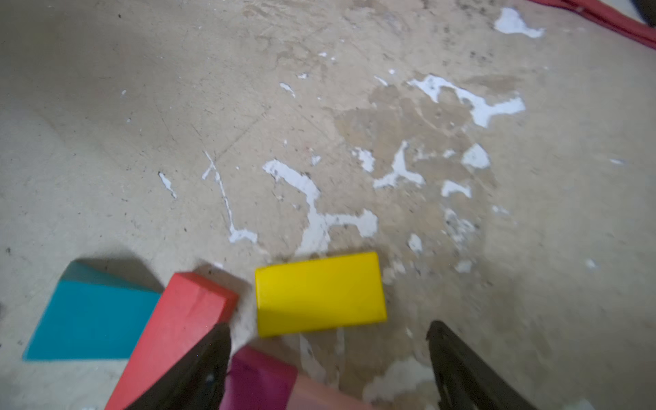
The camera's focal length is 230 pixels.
the red block at pixel (194, 303) horizontal side vs hand = Left.
EE-frame delta to the yellow block at pixel (324, 294) = Right 0.0 centimetres; up 0.5 centimetres; forward 1.6 centimetres.
